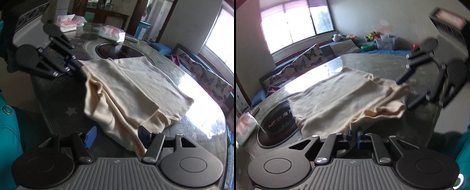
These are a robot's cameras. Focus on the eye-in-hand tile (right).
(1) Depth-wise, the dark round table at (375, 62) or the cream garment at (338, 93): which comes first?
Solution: The cream garment
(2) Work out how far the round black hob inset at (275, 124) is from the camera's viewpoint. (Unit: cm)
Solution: Roughly 27.3 centimeters
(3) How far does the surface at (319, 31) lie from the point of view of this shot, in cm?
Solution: Roughly 250.0 centimeters
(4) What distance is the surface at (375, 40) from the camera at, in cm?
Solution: Roughly 191.8 centimeters
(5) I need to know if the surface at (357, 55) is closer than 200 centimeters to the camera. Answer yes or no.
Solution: Yes
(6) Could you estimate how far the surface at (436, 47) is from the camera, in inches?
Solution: Roughly 5.7 inches
